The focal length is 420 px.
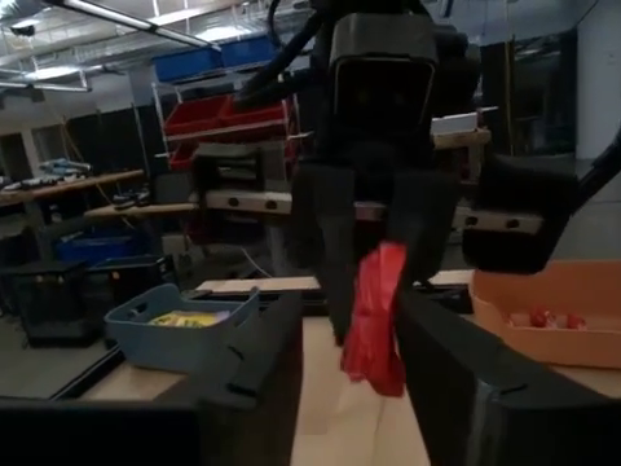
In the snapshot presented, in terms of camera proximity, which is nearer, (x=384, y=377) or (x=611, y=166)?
(x=384, y=377)

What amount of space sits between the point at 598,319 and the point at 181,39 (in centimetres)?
436.3

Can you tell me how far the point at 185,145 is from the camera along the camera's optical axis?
357.3cm

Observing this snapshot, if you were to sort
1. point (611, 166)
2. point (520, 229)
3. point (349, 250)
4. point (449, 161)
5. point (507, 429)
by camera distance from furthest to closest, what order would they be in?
point (449, 161) → point (611, 166) → point (520, 229) → point (349, 250) → point (507, 429)

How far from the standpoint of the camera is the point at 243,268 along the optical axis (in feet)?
11.390

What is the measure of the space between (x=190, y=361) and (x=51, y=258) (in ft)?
10.086

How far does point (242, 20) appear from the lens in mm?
3985

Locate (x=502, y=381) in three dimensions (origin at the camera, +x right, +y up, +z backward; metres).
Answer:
(0.028, -0.022, -0.061)

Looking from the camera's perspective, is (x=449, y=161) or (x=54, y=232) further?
(x=54, y=232)

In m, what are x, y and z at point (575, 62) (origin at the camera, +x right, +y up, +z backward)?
(2.273, 1.461, -3.604)

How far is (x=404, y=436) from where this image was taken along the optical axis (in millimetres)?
394

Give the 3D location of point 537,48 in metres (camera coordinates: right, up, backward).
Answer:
(1.947, 1.581, -3.599)

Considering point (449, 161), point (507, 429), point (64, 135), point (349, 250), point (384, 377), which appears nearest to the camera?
point (507, 429)

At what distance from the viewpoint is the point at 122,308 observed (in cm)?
61.9

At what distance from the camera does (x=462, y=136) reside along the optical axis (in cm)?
249.1

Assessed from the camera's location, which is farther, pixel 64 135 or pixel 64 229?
pixel 64 135

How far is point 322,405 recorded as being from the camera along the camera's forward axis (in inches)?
18.06

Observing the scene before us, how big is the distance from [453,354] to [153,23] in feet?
15.217

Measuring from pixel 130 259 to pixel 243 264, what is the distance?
1.165 metres

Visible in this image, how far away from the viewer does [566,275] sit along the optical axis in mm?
544

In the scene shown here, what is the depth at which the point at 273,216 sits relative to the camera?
22.2 cm

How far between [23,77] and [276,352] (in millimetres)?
5473

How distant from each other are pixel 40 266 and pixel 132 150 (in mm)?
1656
